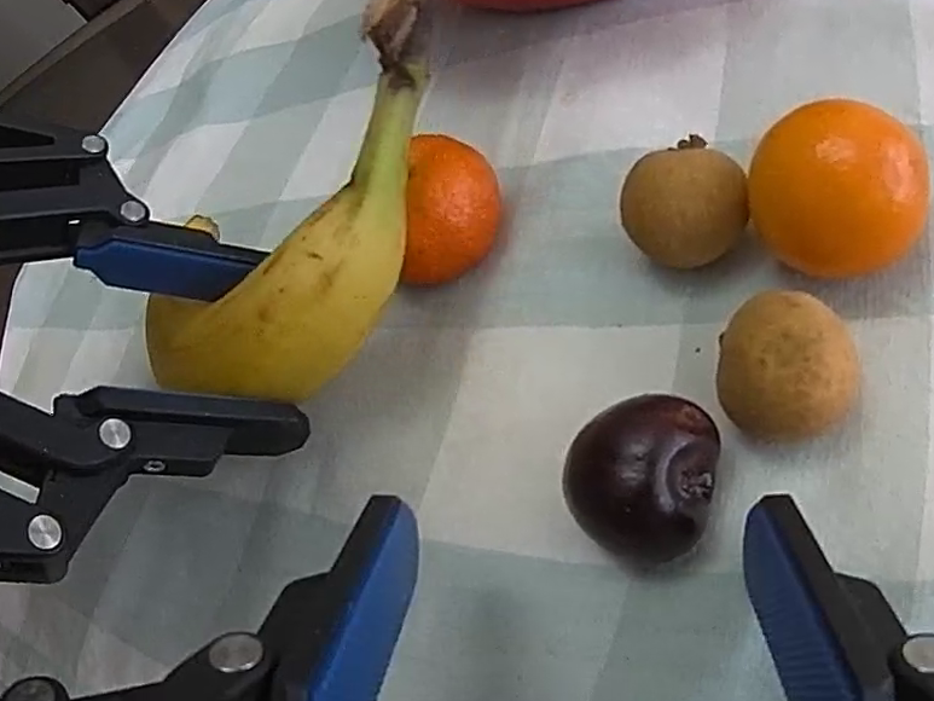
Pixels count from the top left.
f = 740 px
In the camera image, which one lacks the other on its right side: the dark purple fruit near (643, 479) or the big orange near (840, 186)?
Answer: The big orange.
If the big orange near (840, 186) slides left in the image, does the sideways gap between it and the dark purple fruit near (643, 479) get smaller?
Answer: Yes.
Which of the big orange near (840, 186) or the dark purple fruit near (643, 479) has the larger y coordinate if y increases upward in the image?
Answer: The big orange.
